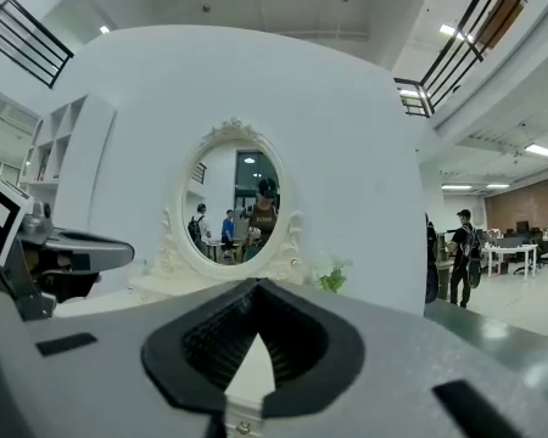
Operator: Need depth of pixel (415, 297) from the camera. [inches]
Robot: 27.9 inches.
Operator: How do pixel (324, 24) and pixel (229, 273) compare, which is closer to the camera?
Robot: Pixel (229, 273).
Operator: Compute the norm of the vector from pixel (402, 251) to pixel (324, 24). [inches]
Robot: 211.8 inches.
Operator: How far from the camera would you say pixel (402, 251) is (inches)?
Robot: 28.5 inches.
Operator: How far into the scene is pixel (379, 198), counting from the camera (inches)?
Robot: 29.3 inches.
Operator: Is distance camera to pixel (320, 181) smaller than 56 inches? Write 1 for yes and 0 for no.
Robot: 1
